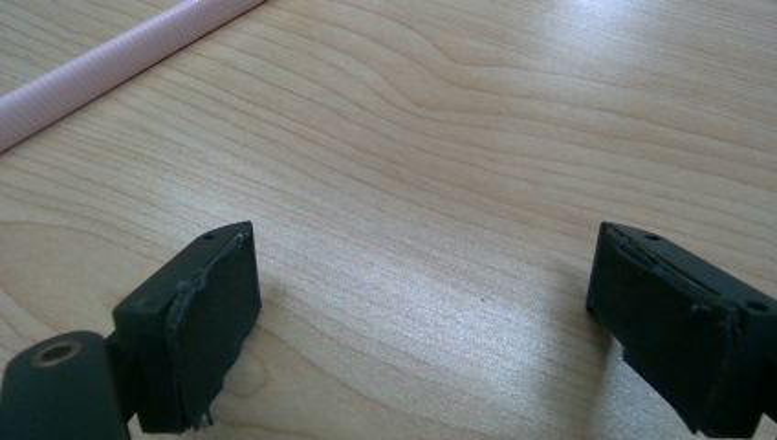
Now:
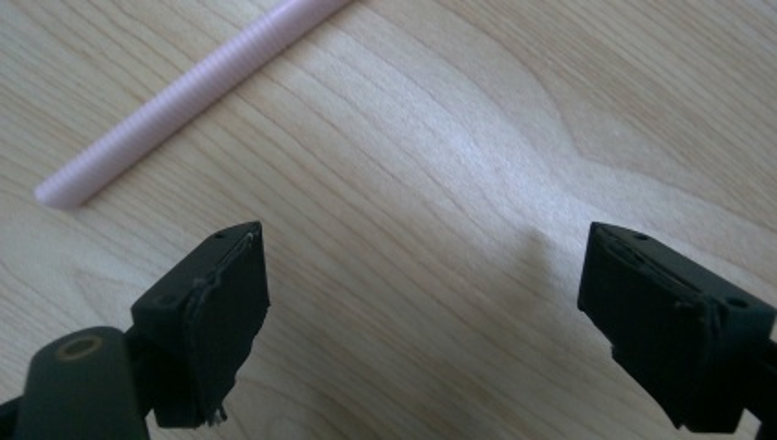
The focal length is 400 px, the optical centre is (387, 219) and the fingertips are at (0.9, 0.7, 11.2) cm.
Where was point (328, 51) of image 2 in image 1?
[246, 33]
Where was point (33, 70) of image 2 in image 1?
out of view
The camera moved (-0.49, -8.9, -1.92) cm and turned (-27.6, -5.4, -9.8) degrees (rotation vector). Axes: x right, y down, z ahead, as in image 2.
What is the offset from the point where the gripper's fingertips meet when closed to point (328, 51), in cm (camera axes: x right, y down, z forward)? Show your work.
In image 1: (246, 33)
Lens distortion: small
Corrected for the turn = (246, 33) rotated by (27.6, 5.4, 9.8) degrees = (299, -323)
Disparity in y = -323 - 51 = -374 px
Pixels from centre = -323 - 219 = -542 px
Depth = (focal length × move down - pixels from centre × move ahead) / disparity = (400 × (-8.9) - (-542) × (-1.92)) / (-374) = (-3560 - 1040.64) / (-374) = -4600.64 / (-374) = 12.3 cm
Right of the camera = (x - centre x) × depth / focal length = (328 - 387) × 12.3 / 400 = -1.8 cm
Down from the camera = (y - centre y) × depth / focal length = (51 - 219) × 12.3 / 400 = -5.2 cm
Offset = (right, down, depth) - fingertips = (-1.8, -5.2, 12.3) - (0.9, 0.7, 11.2) = (-2.7, -5.9, 1.1) cm
Would the fingertips close on that exact spot? no
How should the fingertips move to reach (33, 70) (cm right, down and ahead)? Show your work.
In image 1: out of view, so can't triangulate
Depth ≈ 12.7 cm
Right of the camera = (x - centre x) × depth / focal length = (33 - 387) × 12.7 / 400 = -11.2 cm
Down from the camera = (y - centre y) × depth / focal length = (70 - 219) × 12.7 / 400 = -4.7 cm
Offset = (right, down, depth) - fingertips = (-11.2, -4.7, 12.7) - (0.9, 0.7, 11.2) = (-12.1, -5.4, 1.5) cm
Would the fingertips close on that exact spot? no
